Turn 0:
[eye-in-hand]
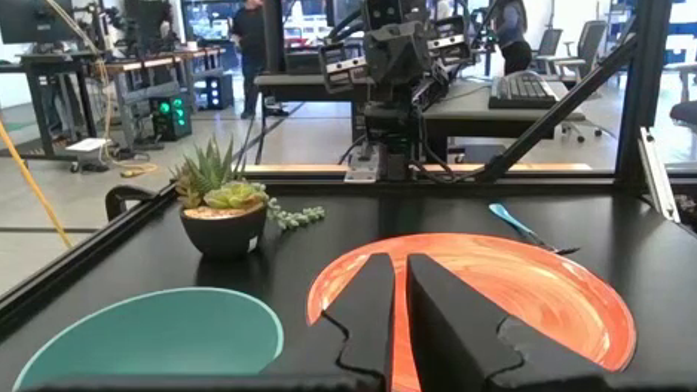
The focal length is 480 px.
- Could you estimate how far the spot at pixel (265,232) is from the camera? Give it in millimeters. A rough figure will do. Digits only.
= 638
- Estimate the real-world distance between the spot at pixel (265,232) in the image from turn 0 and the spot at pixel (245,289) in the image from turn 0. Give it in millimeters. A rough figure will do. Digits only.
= 148
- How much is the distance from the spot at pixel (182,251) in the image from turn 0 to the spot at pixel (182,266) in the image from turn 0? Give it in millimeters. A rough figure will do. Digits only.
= 44
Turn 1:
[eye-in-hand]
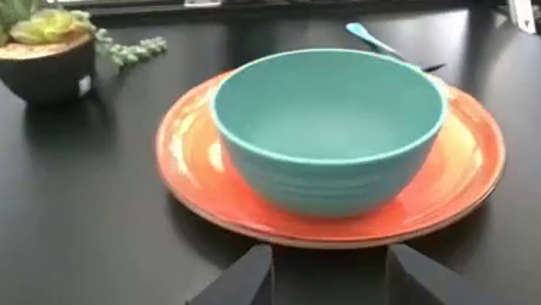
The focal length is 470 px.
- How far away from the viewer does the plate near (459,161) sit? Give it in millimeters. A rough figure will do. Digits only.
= 337
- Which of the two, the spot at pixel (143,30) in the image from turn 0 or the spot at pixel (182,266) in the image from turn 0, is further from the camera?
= spot at pixel (143,30) in the image from turn 0
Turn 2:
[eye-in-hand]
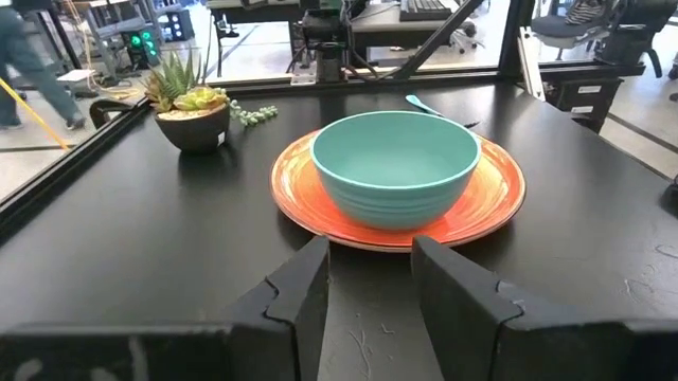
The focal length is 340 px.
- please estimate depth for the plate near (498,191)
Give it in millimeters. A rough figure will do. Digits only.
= 338
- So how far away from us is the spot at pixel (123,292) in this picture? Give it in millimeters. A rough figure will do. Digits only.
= 281
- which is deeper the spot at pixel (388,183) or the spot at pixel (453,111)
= spot at pixel (453,111)
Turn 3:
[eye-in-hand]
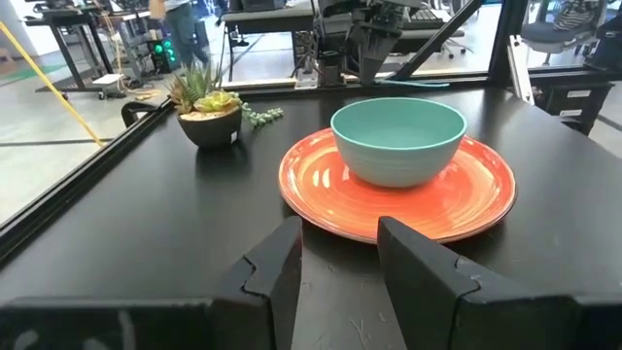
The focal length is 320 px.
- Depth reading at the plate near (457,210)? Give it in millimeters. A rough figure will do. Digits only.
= 316
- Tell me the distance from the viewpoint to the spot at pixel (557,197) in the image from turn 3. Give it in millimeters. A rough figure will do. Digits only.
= 341
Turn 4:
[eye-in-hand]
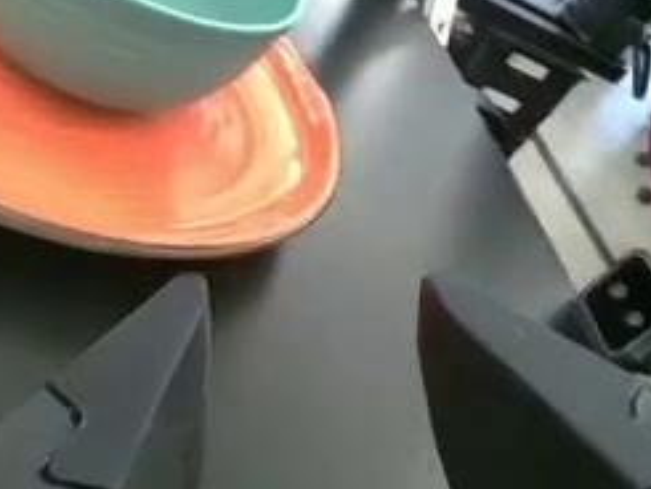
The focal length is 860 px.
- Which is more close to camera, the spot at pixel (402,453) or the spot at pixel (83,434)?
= spot at pixel (83,434)
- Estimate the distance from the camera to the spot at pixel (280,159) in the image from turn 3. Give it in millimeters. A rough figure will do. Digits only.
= 465
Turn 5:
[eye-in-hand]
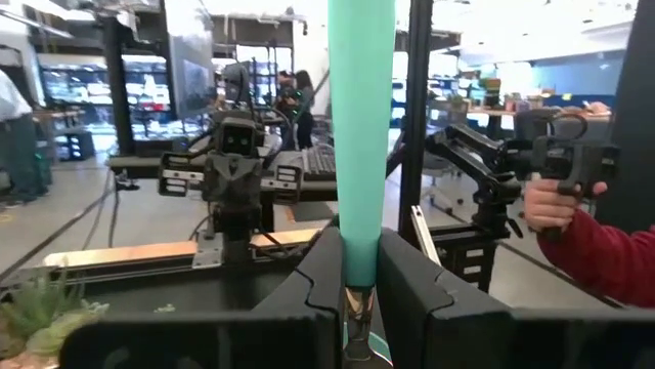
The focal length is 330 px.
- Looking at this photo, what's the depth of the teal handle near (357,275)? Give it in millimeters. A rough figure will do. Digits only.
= 96
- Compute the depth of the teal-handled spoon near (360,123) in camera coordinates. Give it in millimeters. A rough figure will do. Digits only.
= 74
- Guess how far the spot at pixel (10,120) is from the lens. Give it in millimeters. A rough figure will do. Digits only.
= 3564
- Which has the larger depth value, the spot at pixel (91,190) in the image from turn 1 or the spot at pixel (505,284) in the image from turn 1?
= spot at pixel (91,190) in the image from turn 1
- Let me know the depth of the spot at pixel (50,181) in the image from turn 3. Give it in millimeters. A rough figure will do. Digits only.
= 2227
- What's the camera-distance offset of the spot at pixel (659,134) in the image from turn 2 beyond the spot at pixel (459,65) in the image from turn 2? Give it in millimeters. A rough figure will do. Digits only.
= 1600
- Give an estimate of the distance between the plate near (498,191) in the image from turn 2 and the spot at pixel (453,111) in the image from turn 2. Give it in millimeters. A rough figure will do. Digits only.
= 273
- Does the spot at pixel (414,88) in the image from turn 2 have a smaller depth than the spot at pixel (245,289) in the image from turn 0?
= no
